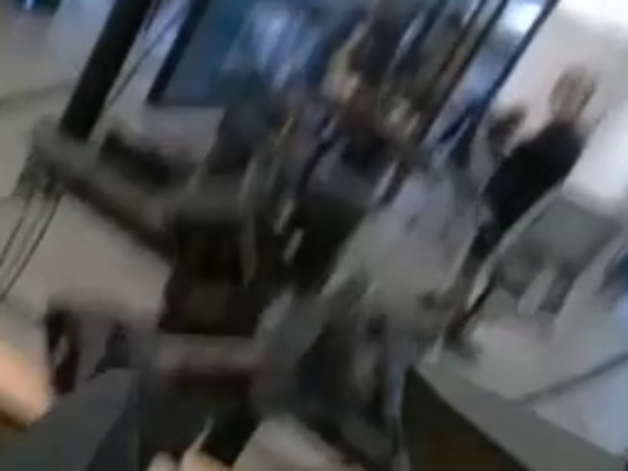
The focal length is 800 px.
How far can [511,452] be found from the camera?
8.1 centimetres

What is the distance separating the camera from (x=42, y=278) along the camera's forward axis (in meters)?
2.711

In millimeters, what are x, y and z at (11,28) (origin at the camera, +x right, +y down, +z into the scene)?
(-1999, -1373, 5025)

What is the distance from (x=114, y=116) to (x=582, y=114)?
151.24 inches

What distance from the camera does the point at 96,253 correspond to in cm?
308.0

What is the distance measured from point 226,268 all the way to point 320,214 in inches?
2.88

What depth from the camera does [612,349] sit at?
174.49 inches

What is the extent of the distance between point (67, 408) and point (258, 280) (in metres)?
0.337

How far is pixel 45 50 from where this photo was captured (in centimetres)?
502.0

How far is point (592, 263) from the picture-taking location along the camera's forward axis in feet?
14.198

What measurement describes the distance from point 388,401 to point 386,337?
33mm

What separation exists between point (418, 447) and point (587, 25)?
4655mm

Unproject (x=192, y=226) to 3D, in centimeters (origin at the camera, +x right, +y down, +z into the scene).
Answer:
(-6.5, -0.5, 41.7)

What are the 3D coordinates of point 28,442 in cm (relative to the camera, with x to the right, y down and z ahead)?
(-2.9, 2.1, 7.7)

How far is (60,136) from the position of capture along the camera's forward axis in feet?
3.562

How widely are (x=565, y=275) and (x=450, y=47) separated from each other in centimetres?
133.5

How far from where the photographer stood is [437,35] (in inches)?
173.67

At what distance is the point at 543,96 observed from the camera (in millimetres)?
4496
